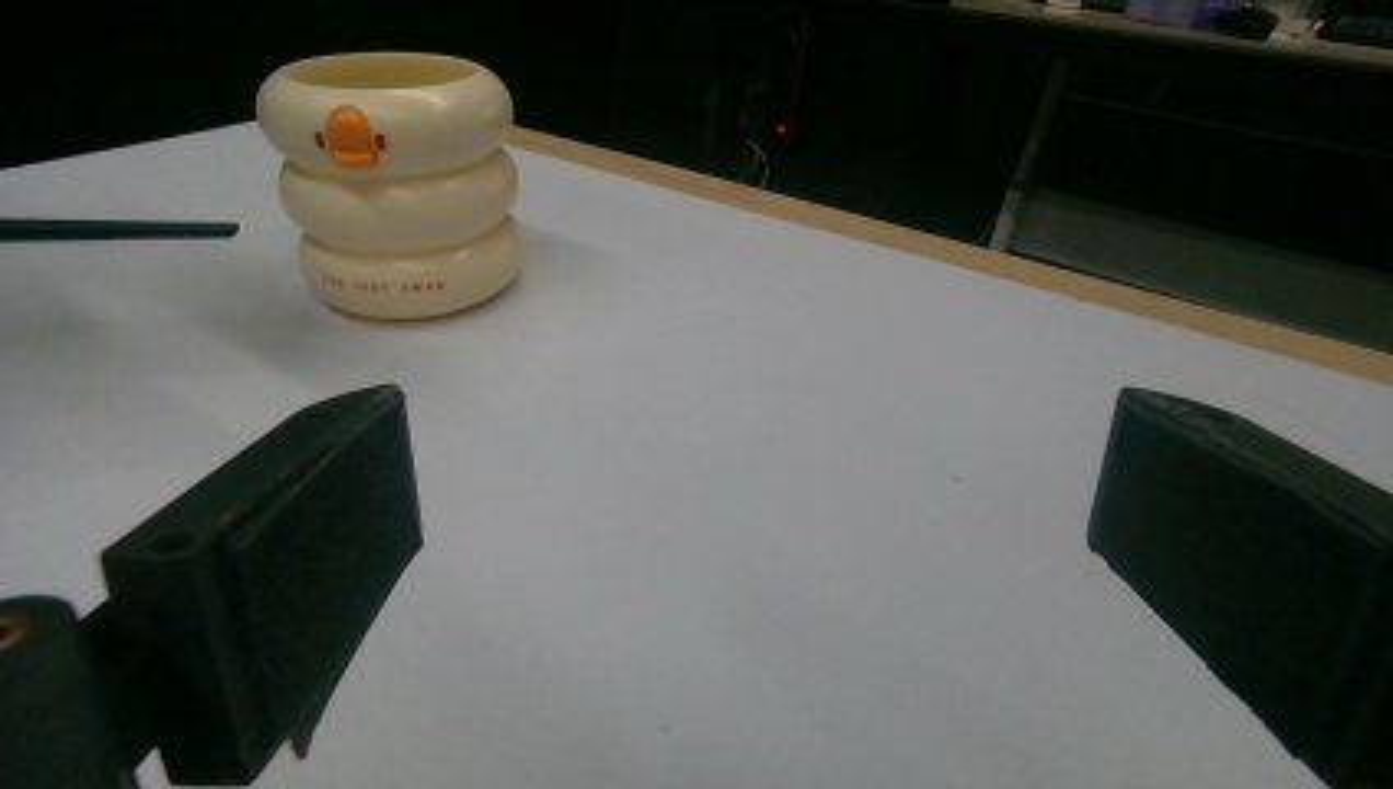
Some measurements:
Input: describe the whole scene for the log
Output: Two dark gripper jaws are open over a mostly empty white tabletop. A cream cup shaped like stacked rings, with a duck face, stands toward the back left, and a thin dark object pokes in from the left edge. The background is dark, with a small red light and part of another desk at the upper right.
Input: Would the cup at (392, 182) go between two walls 200 millimeters apart? (Y/N)
Output: Y
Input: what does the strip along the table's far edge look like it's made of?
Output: Wood, or a wood-look trim
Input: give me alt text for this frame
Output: A cream ringed cup with an orange duck bill stands on a white table beyond two open dark gripper jaws.
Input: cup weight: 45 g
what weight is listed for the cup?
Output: The cup's weight is listed as 45 g.
